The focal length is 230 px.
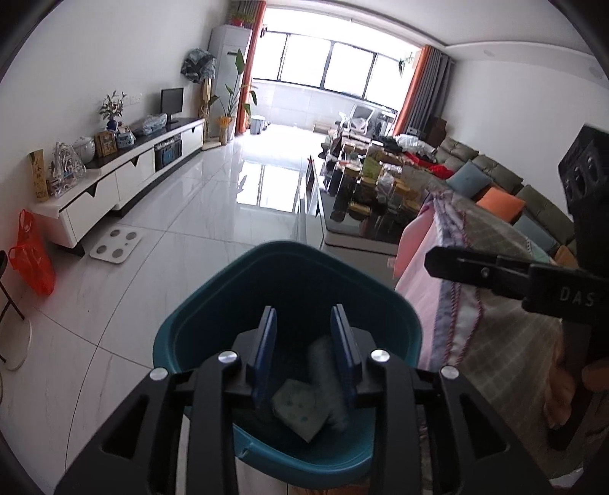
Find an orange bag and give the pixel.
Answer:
(32, 259)

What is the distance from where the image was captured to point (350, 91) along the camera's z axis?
3.603 metres

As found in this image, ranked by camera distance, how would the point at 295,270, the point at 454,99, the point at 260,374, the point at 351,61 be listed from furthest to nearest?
1. the point at 351,61
2. the point at 454,99
3. the point at 295,270
4. the point at 260,374

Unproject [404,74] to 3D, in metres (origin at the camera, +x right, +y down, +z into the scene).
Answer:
(1.775, -3.248, 3.082)

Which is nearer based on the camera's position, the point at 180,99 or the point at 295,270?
the point at 295,270

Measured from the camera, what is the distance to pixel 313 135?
149.89 inches

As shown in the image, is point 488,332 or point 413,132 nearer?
point 488,332

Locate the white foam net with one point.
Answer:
[327, 381]

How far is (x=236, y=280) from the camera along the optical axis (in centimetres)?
21.8

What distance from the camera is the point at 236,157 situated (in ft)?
7.447

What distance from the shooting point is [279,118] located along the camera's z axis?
3816 mm

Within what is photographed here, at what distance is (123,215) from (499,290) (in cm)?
168.0

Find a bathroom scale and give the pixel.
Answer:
(116, 248)

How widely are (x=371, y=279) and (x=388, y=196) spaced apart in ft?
2.780

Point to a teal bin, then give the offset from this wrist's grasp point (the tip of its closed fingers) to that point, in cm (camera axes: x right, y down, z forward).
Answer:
(213,316), offset (-8.6, 2.4, 6.9)

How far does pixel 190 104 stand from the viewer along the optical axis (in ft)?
6.775

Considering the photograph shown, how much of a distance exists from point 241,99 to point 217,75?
55.3cm

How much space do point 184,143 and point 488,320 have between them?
2.302 meters

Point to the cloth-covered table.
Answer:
[506, 343]

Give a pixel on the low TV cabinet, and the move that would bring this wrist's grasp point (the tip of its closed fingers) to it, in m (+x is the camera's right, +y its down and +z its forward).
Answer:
(126, 179), offset (-1.123, -0.491, 0.956)

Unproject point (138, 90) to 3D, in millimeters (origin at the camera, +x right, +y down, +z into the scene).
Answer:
(-1342, -1292, 1153)

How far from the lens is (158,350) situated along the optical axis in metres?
0.135

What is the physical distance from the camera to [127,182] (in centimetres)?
111.3
